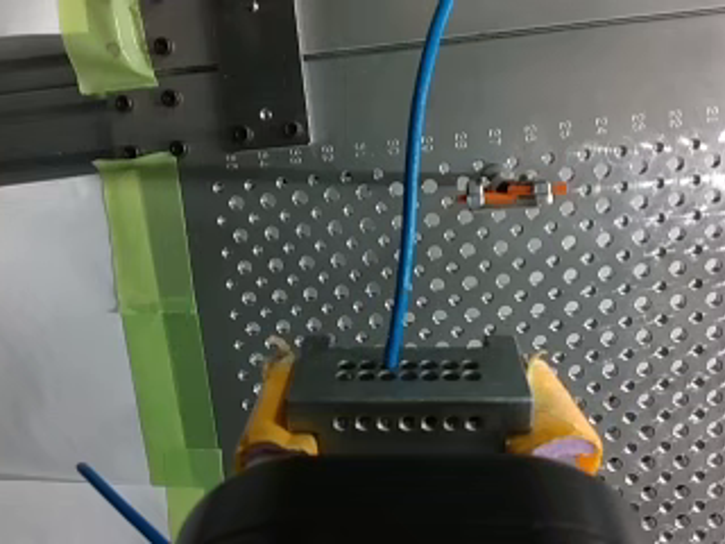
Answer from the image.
Is the spot at pixel (492, 87) out past 66 cm from the camera? True or false?

False

In this image, is the spot at pixel (465, 114) over 20 cm away from the camera? True or false?

True

Say how far the spot at pixel (492, 87) is from the spot at pixel (465, 114). A rough figure will do. Answer in a sentence.

I get 2 cm.

Camera-to-spot at pixel (470, 257) range? A rough figure will do. Answer in a sentence.

The spot at pixel (470, 257) sits about 41 cm away.

